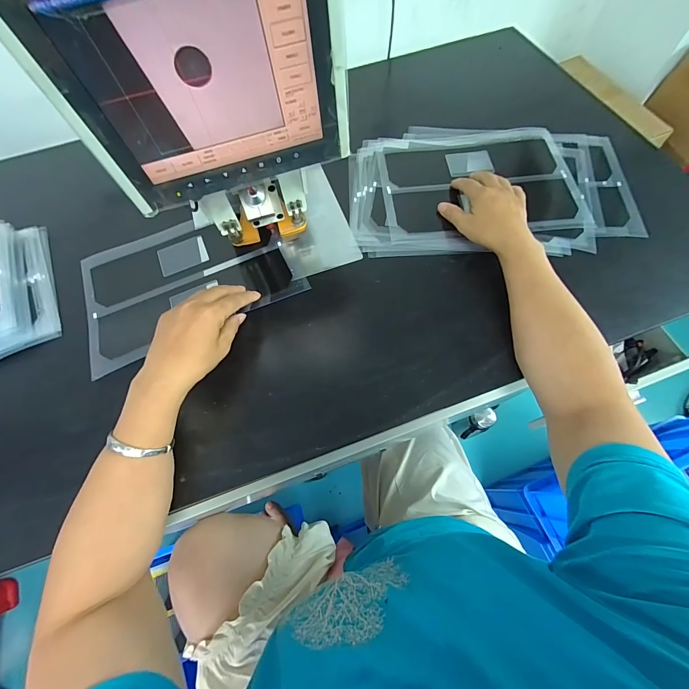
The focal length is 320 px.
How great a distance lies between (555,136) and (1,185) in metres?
0.951

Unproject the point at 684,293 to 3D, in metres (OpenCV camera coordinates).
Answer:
(0.429, -0.065, 0.405)

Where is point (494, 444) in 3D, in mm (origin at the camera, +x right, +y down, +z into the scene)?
(488, 326, 1047)

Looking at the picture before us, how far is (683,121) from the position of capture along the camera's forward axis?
3.559ft

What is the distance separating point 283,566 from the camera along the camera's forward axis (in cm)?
42.8

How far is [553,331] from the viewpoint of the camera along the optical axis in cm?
33.3

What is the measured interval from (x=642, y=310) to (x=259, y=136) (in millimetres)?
481

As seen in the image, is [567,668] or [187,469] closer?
[567,668]

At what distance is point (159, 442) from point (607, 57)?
1728 millimetres

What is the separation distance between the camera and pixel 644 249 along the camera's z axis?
1.435 ft

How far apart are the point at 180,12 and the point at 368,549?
57.9 centimetres

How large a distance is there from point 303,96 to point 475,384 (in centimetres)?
33.3

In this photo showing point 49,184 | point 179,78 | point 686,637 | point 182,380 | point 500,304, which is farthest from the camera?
point 49,184

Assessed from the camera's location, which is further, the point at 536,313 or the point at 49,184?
the point at 49,184

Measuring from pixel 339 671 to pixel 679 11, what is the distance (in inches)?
65.25

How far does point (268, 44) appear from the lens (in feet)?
0.778

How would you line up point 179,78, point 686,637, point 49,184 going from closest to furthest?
point 686,637 → point 179,78 → point 49,184

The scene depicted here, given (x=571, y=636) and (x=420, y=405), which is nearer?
(x=571, y=636)

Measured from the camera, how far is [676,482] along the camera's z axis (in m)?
0.236

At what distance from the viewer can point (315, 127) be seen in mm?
299

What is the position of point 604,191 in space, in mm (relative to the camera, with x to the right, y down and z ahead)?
(386, -226, 476)

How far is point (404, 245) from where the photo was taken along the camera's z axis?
452 millimetres

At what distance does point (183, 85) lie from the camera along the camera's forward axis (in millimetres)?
242
